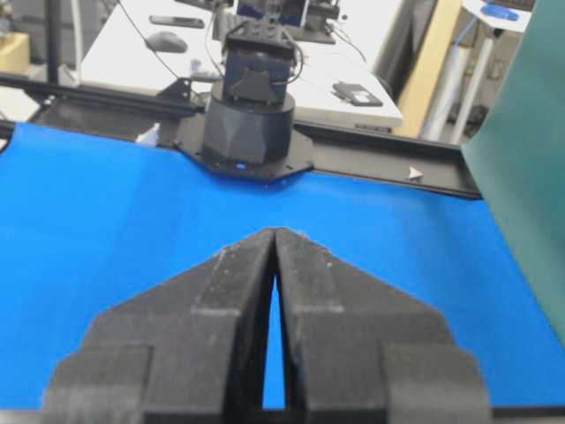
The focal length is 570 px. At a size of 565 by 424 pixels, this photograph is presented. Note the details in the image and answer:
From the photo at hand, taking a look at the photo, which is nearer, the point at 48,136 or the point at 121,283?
the point at 121,283

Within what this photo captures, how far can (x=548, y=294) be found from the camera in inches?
24.93

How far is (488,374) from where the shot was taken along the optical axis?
0.540 meters

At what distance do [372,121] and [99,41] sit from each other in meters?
0.584

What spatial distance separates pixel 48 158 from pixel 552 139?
60.8 cm

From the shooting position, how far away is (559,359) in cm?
57.8

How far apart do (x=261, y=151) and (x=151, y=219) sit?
0.612 ft

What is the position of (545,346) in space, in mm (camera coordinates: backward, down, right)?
(-590, 130, 274)

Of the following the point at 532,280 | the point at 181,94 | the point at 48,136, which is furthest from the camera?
the point at 181,94

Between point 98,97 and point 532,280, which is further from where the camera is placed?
point 98,97

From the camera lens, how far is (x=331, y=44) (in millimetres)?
1511

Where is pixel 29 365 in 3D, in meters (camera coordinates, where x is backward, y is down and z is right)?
(-0.452, 0.114, -0.197)

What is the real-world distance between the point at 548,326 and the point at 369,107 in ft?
2.065

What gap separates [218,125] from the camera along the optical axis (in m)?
0.756

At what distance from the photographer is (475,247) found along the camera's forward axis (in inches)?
28.87

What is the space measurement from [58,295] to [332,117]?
705 mm

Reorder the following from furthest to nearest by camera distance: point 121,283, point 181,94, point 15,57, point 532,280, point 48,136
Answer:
1. point 15,57
2. point 181,94
3. point 48,136
4. point 532,280
5. point 121,283

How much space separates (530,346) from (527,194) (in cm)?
19.5

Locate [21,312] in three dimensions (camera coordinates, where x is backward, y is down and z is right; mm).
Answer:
(-497, 80, -223)

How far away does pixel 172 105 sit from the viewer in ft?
3.017

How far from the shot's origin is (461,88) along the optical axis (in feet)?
8.349

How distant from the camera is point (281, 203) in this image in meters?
0.742

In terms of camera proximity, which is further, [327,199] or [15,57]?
[15,57]
